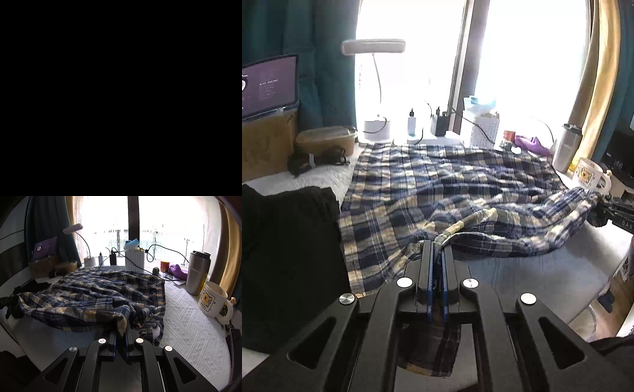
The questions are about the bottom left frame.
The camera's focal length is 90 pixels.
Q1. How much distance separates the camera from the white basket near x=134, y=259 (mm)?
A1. I'd estimate 414 mm.

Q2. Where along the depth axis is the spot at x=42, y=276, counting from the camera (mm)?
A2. 508 mm, roughly.

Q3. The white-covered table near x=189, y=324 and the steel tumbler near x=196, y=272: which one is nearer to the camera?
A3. The white-covered table sits closer.

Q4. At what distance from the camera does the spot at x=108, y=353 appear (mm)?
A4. Approximately 65 mm.

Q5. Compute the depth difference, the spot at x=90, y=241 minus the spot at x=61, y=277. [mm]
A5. 89 mm behind.

